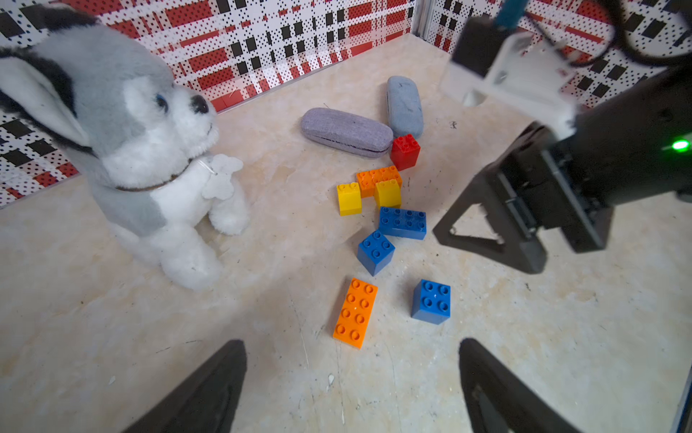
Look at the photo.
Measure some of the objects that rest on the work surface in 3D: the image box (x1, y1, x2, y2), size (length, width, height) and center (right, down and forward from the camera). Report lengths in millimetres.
1. blue toy brick: [412, 280, 451, 324]; [34, 34, 42]; [93, 91, 272] mm
2. blue toy brick: [357, 231, 395, 276]; [35, 35, 38]; [36, 45, 302] mm
3. yellow toy brick: [337, 182, 362, 216]; [31, 30, 30]; [5, -21, 348] mm
4. yellow toy brick: [374, 179, 402, 208]; [36, 27, 32]; [61, -26, 352] mm
5. orange toy brick: [357, 166, 403, 198]; [65, 34, 23]; [51, -48, 371] mm
6. red toy brick: [390, 134, 420, 171]; [35, 32, 41]; [91, -92, 388] mm

